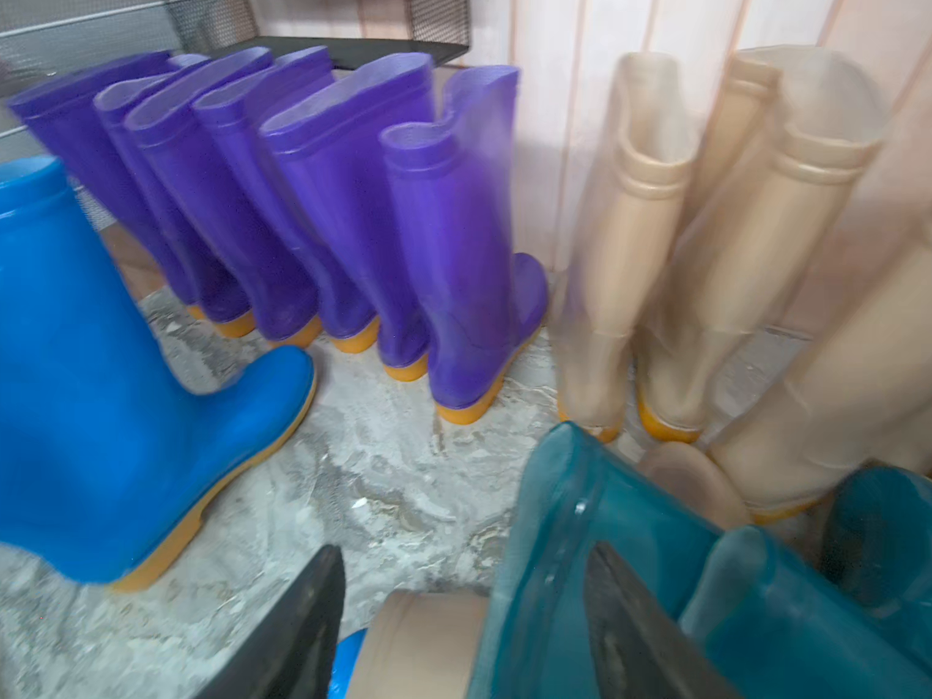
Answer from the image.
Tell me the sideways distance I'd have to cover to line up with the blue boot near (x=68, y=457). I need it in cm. 26.6 centimetres to the left, approximately.
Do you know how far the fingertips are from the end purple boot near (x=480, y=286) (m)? My estimate: 0.228 metres.
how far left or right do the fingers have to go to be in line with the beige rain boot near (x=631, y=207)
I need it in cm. For the beige rain boot near (x=631, y=207): 8.2 centimetres to the right.
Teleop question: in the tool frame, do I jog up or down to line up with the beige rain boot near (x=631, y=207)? In the tool frame, the vertical direction toward the beige rain boot near (x=631, y=207) is up.
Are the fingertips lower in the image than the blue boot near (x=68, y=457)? Yes.
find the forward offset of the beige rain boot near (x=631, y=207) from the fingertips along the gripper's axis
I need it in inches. 6.0 inches from the fingertips.
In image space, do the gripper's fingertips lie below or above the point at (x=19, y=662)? In the picture, the gripper's fingertips are above the point at (x=19, y=662).
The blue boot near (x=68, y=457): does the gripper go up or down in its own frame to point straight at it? In the gripper frame, the vertical direction toward the blue boot near (x=68, y=457) is down.
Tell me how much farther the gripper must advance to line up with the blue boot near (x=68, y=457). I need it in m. 0.145 metres from the fingertips.
